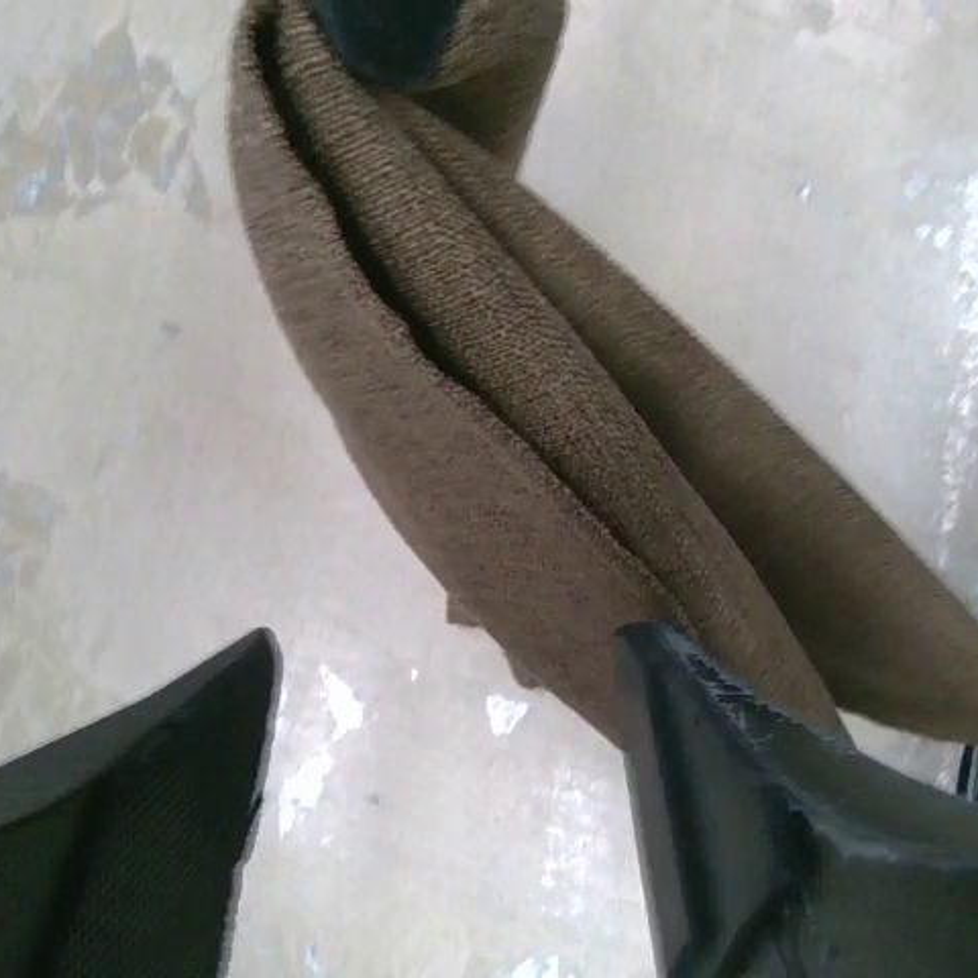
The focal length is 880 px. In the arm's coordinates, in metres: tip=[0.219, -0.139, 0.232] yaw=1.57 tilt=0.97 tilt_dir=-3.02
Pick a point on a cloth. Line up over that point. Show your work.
Cloth: pixel (604, 494)
Going straight down, the gripper lands at: (581, 626)
Gap right in the image ≈ 0.025 m
Gap up in the image ≈ 0.023 m
Image right, in the arm's axes = (cos(yaw), sin(yaw)) = (cos(1.57), sin(1.57)) = (0.001, 1.000)
Image up, in the arm's axes = (-sin(yaw), cos(yaw)) = (-1.000, 0.001)
Move = gap right × image right + gap up × image up = 0.025 × (0.001, 1.000) + 0.023 × (-1.000, 0.001) = (-0.023, 0.025) m
New position = tip + move = (0.219, -0.139) + (-0.023, 0.025) = (0.196, -0.114) m
Length of the move = √((-0.023)² + 0.025²) = 0.034 m
Lined up already (within 0.02 m)? 0.034 ≥ 0.02, so no
